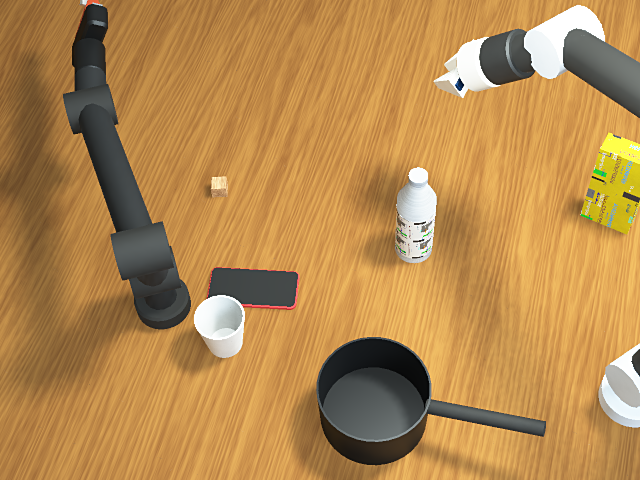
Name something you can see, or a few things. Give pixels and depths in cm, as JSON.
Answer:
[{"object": "cube", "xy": [219, 186], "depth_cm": 182.4}, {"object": "phone", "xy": [256, 287], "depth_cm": 172.6}]

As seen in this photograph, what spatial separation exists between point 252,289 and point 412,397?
0.325m

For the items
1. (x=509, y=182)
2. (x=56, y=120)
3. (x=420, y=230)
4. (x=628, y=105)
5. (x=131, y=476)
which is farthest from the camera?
(x=56, y=120)

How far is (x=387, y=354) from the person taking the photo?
1598 mm

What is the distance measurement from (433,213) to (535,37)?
35.8 centimetres

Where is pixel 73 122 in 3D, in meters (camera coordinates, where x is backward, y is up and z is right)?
(-1.673, 0.190, -0.399)

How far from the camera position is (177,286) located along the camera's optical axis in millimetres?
1622

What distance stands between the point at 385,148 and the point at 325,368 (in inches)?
19.95

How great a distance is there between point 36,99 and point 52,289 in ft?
1.444

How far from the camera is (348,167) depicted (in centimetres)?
187.1

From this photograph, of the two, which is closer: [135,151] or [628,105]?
[628,105]

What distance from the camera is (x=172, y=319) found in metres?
1.676

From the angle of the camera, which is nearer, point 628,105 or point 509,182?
point 628,105

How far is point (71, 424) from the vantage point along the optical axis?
160.9 centimetres

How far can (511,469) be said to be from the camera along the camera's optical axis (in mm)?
1541

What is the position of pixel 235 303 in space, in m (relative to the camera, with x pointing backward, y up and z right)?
(-1.628, -0.100, -0.133)

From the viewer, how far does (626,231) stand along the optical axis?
5.775ft

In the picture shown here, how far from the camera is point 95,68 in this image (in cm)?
172.4
